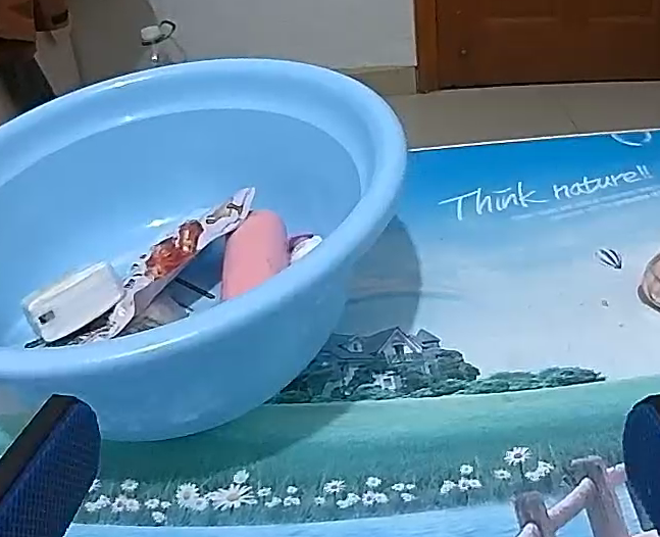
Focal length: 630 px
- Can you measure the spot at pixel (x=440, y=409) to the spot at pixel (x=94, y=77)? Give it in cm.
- 174.6 centimetres or so.
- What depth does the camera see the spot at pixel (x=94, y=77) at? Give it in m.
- That's 1.718 metres.
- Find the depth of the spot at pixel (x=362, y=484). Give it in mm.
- It's about 247 millimetres away.
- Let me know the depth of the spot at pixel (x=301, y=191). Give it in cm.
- It's roughly 35.5 centimetres from the lens.
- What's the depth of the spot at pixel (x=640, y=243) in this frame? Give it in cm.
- Looks like 34.5 centimetres.
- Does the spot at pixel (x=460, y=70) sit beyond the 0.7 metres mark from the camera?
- yep
